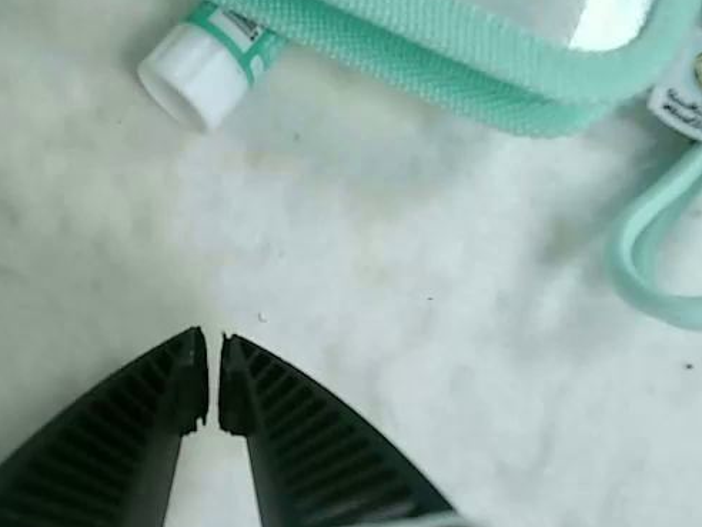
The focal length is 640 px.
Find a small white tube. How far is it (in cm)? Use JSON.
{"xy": [206, 60], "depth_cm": 12.9}
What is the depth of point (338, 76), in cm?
15.3
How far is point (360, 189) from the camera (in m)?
0.15
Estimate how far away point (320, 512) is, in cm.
8.7
